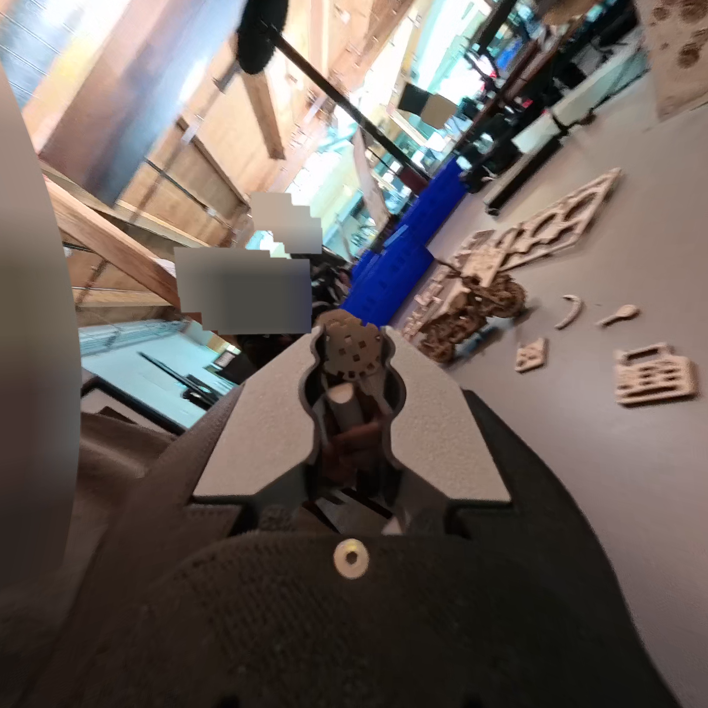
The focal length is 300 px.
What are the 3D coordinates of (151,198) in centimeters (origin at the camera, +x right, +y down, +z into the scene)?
(-264.5, -202.7, 388.4)

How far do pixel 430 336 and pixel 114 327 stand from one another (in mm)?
5500

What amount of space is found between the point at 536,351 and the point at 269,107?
5.895 m

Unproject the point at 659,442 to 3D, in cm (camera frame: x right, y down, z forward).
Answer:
(13.7, 4.0, 13.3)

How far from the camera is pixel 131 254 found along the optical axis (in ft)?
6.080

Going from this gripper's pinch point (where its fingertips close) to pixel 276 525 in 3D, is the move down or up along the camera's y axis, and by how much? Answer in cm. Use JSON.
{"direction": "down", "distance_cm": 4.8}

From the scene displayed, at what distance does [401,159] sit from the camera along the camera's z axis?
5.308 feet

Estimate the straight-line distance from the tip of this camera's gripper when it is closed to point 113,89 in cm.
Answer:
292.1

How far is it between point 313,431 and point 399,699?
0.164 feet

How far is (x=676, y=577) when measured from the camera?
0.105m

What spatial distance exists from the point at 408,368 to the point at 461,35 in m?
6.631

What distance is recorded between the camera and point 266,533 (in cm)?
5.6

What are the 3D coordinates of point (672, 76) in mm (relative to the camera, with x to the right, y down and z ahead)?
(260, -226, 242)

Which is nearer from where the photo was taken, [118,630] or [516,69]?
[118,630]

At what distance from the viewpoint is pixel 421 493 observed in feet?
0.221

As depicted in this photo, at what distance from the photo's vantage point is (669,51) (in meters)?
0.238

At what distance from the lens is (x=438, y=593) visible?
0.151ft

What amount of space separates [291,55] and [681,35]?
186.3 centimetres

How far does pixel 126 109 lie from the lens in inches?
77.39

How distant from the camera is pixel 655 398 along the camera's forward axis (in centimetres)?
14.2

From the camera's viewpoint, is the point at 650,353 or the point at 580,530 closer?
the point at 580,530

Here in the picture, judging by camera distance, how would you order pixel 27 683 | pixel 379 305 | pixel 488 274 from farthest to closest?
pixel 379 305 → pixel 488 274 → pixel 27 683

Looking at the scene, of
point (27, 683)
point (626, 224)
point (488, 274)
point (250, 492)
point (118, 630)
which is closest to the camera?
point (118, 630)

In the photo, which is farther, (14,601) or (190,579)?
(14,601)

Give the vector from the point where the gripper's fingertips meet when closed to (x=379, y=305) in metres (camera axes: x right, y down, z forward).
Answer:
(0.061, -0.099, 0.542)

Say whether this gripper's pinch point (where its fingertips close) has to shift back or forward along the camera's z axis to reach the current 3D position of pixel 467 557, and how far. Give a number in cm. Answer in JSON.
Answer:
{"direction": "back", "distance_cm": 10.3}

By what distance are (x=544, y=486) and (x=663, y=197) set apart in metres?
0.286
